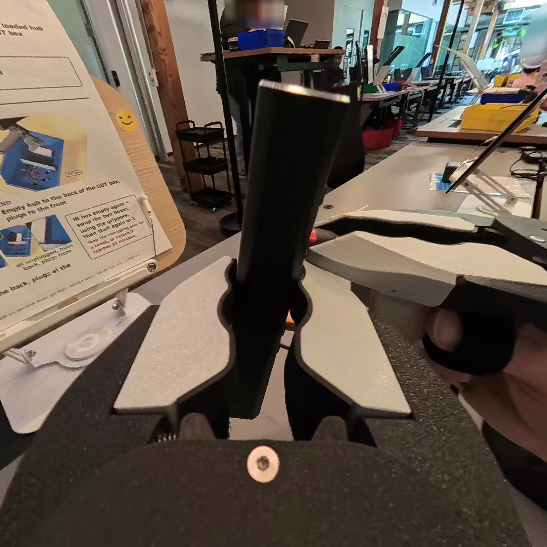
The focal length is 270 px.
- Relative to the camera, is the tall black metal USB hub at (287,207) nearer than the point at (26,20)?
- Yep
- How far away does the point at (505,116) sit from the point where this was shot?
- Depth: 142.7 cm.
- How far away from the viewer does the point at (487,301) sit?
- It's 9.7 cm away.
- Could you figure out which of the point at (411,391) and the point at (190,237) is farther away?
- The point at (190,237) lies farther out.
